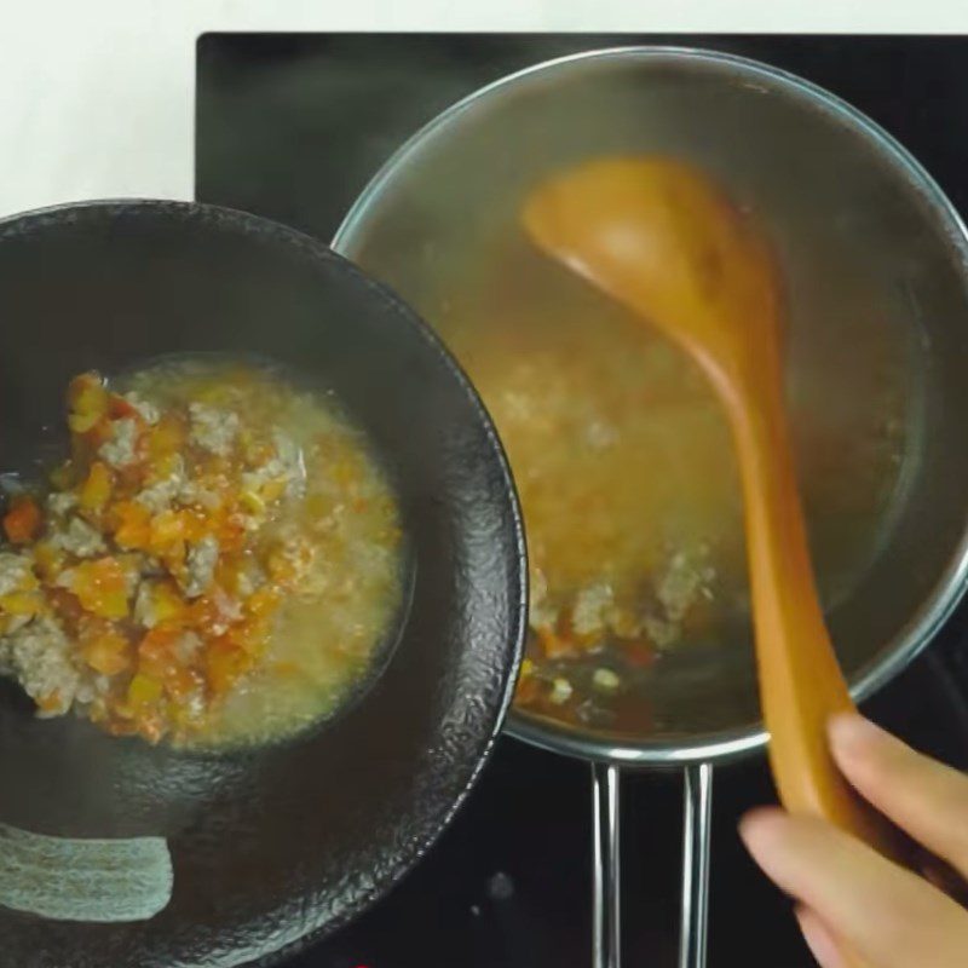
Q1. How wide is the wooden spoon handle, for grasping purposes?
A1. 1.8 cm.

